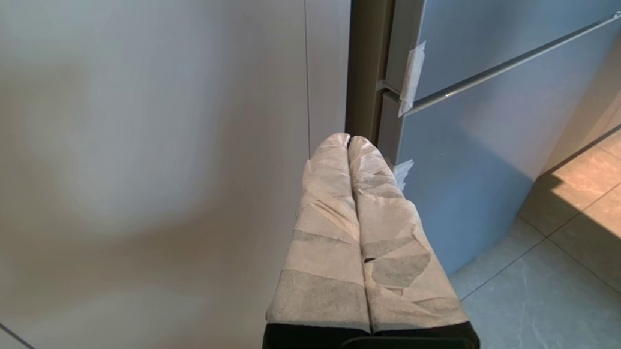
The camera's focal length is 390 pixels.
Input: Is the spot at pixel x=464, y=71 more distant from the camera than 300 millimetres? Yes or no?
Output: Yes
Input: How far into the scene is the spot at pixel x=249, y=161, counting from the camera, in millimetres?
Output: Roughly 556 millimetres
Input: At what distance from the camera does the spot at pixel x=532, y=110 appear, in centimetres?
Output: Roughly 79.4 centimetres
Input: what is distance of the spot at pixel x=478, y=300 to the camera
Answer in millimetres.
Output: Roughly 1201 millimetres
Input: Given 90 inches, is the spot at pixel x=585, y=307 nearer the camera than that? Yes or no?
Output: Yes
